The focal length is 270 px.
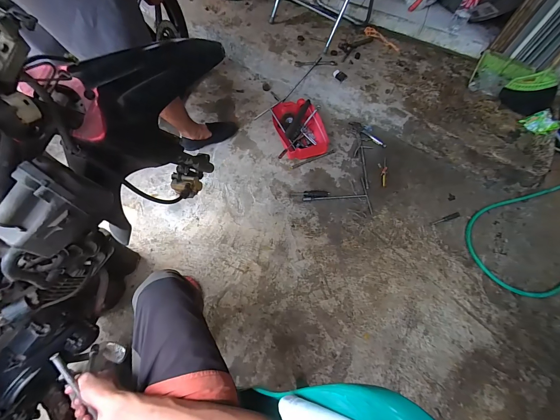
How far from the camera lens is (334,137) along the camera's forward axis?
1372 mm

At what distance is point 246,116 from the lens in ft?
4.572

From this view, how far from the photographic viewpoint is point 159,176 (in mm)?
1220

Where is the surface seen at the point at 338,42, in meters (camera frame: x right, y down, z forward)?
(0.318, -0.911, 1.461)

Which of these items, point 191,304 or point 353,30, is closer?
point 191,304

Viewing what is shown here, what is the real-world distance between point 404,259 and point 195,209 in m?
0.902

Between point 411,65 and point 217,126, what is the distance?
109.1 centimetres

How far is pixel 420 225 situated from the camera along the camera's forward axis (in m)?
1.178

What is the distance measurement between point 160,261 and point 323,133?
2.996 ft

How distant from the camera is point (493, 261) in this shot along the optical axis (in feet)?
3.646

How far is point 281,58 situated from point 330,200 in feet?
2.656

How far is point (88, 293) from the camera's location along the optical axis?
0.737 metres

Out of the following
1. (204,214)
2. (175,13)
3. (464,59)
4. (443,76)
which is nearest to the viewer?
(204,214)

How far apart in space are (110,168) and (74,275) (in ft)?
0.939

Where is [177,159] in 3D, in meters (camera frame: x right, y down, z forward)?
(-0.263, -0.131, 0.690)

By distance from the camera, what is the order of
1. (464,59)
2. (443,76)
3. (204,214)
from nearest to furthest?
(204,214) < (443,76) < (464,59)

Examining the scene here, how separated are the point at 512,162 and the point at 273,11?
1.439 m

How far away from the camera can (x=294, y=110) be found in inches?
53.07

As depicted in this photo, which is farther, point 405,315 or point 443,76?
point 443,76

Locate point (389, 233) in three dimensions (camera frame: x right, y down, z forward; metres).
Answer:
(0.468, 0.101, 1.153)

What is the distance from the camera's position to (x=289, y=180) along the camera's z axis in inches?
48.99

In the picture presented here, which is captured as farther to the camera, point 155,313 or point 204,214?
point 204,214

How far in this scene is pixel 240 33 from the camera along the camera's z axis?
1457 millimetres
